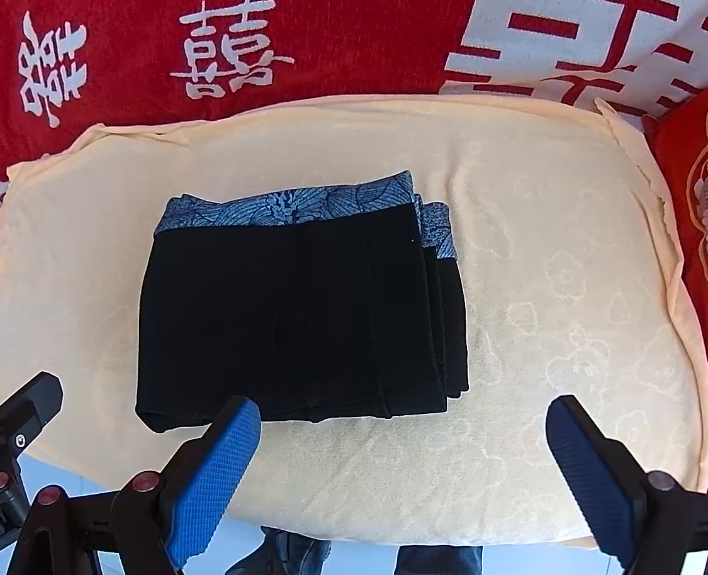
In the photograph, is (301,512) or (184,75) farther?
(184,75)

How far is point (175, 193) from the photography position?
1.591ft

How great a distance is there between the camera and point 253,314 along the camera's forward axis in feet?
1.039

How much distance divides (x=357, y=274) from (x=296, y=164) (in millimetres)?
211

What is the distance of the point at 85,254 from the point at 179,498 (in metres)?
0.544

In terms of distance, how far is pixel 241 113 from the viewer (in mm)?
492

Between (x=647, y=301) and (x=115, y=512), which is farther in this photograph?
(x=647, y=301)

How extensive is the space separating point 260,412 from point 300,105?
37.8 centimetres

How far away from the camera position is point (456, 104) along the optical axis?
438 millimetres

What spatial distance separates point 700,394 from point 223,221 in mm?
529

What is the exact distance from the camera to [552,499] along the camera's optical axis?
0.306 meters

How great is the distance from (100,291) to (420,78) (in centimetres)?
49.8

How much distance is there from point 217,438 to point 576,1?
1.567 feet

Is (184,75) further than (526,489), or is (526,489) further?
(184,75)

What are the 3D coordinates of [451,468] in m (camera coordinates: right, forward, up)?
(0.088, 0.329, -0.171)

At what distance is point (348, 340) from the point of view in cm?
29.6

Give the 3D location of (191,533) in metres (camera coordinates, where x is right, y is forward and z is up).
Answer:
(-0.041, 0.074, -0.058)

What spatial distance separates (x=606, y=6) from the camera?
271 millimetres

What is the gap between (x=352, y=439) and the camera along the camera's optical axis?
0.347m

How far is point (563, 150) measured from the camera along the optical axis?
1.324ft

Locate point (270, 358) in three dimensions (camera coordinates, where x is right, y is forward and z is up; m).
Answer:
(-0.068, 0.303, -0.056)
